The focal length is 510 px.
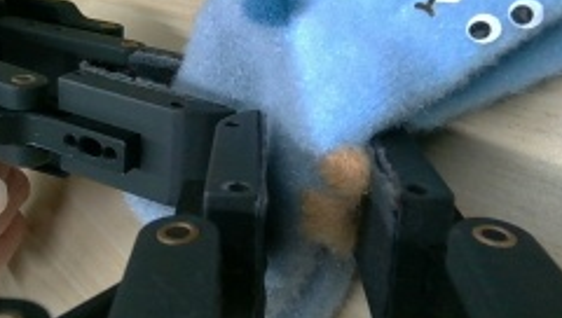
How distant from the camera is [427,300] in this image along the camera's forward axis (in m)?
0.078

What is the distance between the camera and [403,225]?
0.074 metres

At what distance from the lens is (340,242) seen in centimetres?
9.9

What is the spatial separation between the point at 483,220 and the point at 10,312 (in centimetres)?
6.0

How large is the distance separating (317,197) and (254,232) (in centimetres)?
2.3

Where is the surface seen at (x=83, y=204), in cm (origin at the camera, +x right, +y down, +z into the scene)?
(-7.6, 1.7, 19.3)

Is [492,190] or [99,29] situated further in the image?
[99,29]

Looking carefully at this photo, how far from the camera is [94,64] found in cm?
14.9

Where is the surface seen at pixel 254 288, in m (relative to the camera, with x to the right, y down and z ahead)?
(-0.004, 0.019, 0.076)

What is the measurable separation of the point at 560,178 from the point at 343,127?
39 millimetres

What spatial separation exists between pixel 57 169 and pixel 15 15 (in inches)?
2.80

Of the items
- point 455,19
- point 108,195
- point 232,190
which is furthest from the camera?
point 108,195

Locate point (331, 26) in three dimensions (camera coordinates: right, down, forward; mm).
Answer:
(11, -29, 110)

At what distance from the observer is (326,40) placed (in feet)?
0.356

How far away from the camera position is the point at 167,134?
10.7cm

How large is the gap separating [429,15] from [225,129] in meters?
0.047

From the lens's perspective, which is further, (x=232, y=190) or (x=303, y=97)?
(x=303, y=97)

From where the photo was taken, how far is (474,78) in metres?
0.101

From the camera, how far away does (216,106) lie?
112mm

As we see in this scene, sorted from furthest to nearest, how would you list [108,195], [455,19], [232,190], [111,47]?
[108,195] → [111,47] → [455,19] → [232,190]

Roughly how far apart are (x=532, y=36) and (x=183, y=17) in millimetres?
127

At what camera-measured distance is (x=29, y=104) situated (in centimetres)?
11.1

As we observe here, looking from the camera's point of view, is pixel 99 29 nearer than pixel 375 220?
No
